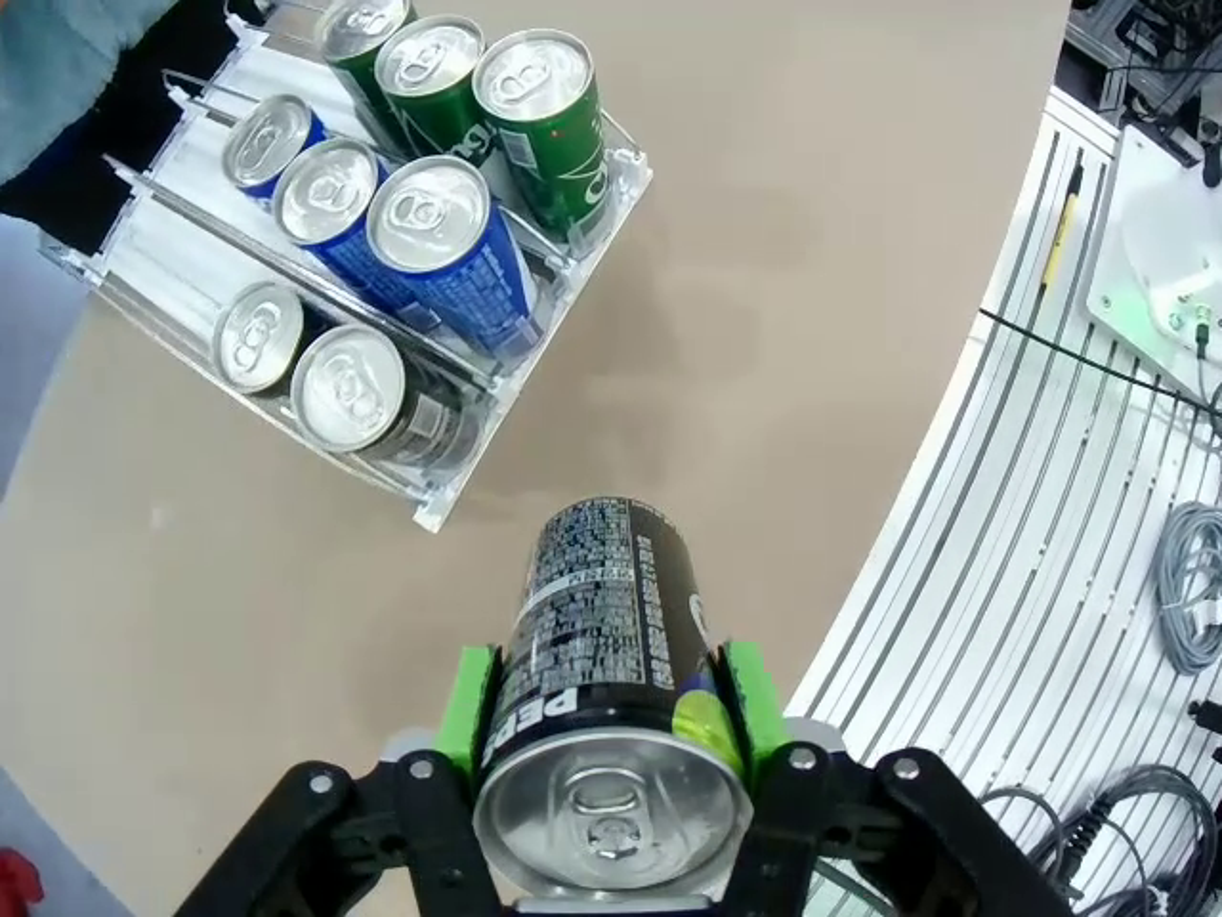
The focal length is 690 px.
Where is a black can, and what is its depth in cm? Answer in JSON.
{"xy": [613, 793], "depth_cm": 10.5}
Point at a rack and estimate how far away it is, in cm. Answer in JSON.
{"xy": [184, 224], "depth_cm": 41.8}
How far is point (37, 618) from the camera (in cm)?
40.5
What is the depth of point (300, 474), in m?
0.397
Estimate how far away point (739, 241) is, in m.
0.391
